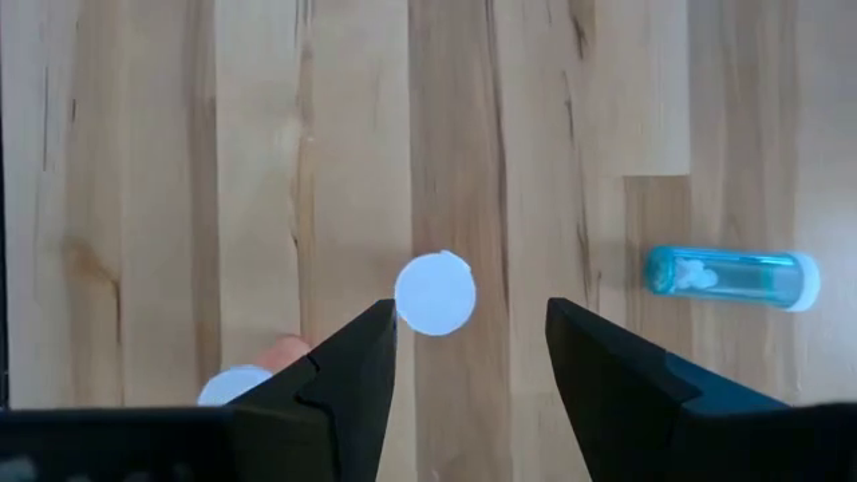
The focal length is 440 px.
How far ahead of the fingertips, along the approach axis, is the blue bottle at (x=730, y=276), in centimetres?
About 8 centimetres

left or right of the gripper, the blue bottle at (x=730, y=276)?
Right

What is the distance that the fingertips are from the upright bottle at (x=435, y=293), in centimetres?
About 3 centimetres

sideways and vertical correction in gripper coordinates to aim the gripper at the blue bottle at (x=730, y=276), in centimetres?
12 centimetres to the right / 3 centimetres down

